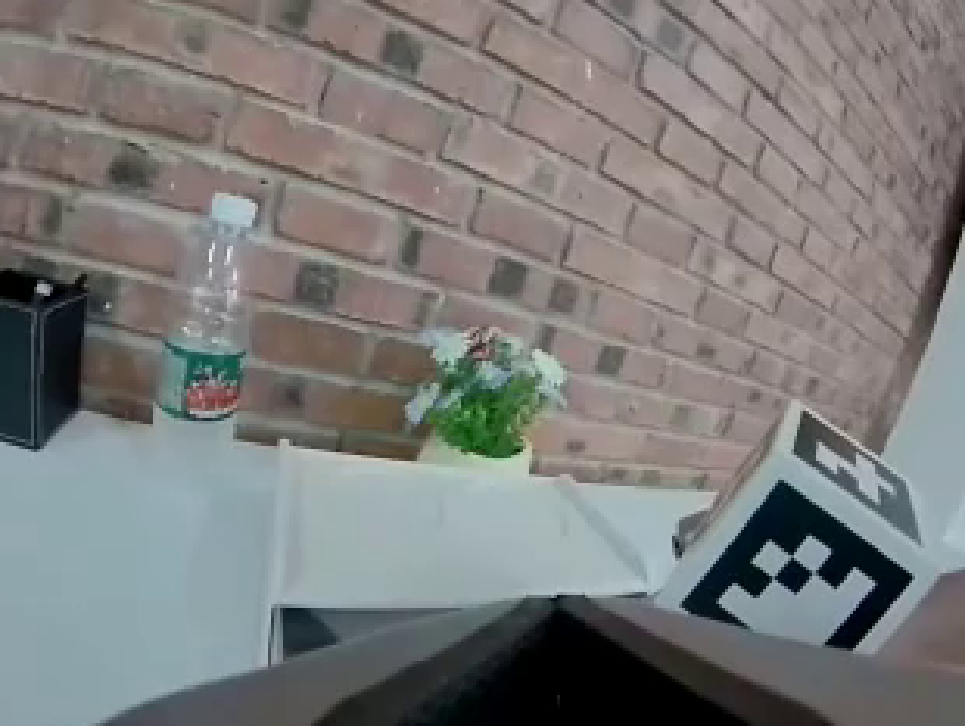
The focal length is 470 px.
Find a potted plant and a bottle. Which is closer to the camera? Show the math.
Potted plant: at (480, 387), depth ~ 41.0 cm
Bottle: at (200, 310), depth ~ 29.4 cm
Compare the depths: 29.4 < 41.0
Closer: bottle
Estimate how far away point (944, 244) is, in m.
1.066
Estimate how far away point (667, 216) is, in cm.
59.1
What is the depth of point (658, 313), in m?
0.634
